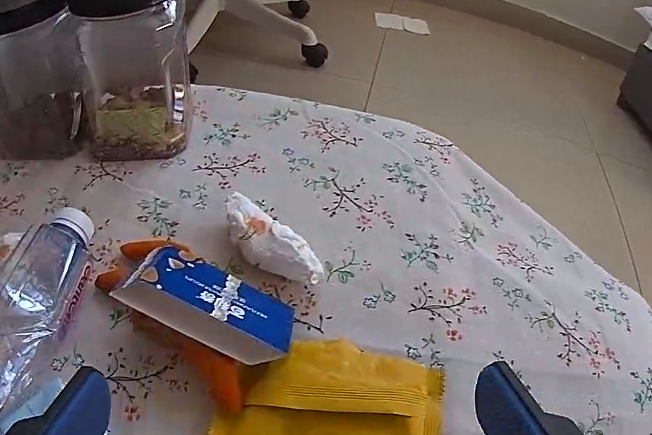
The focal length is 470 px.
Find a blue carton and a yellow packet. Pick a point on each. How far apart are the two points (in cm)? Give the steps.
Blue carton: at (174, 287), depth ≈ 24.9 cm
Yellow packet: at (333, 399), depth ≈ 24.5 cm
Offset in the image plane ≈ 10.7 cm
Depth offset = 24.9 - 24.5 = 0.4 cm
Total distance = sqrt(offset in the image plane^2 + depth offset^2) = sqrt(10.7^2 + 0.4^2) = 10.7 cm
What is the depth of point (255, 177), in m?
0.387
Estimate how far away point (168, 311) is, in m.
0.245
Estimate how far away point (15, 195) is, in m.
0.359
